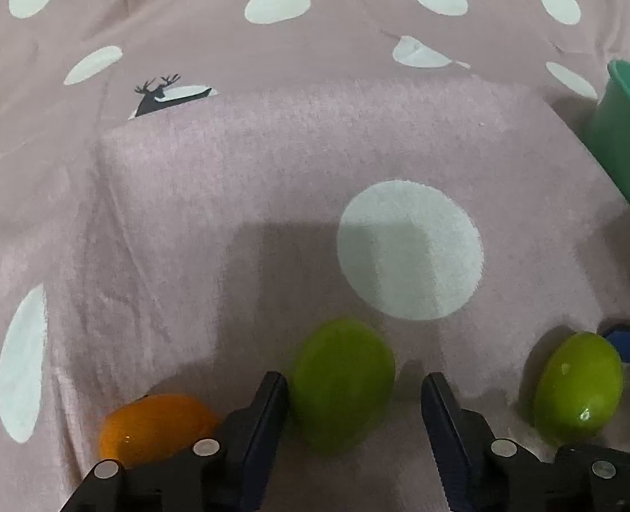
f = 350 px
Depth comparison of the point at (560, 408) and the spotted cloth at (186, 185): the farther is the spotted cloth at (186, 185).
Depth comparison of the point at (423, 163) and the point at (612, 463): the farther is the point at (423, 163).
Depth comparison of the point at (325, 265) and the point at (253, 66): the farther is the point at (253, 66).
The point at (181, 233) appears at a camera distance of 156mm.
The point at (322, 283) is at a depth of 149mm.
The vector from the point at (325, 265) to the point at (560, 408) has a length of 113mm.
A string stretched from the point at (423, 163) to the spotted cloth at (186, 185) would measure 122mm.
